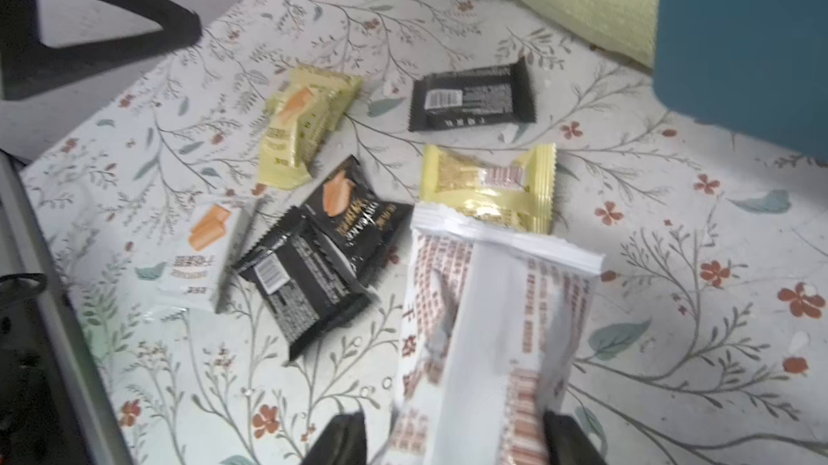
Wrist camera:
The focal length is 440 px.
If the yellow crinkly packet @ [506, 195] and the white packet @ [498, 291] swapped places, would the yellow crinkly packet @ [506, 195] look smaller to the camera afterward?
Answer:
no
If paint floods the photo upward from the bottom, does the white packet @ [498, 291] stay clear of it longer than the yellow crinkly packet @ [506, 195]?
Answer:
no
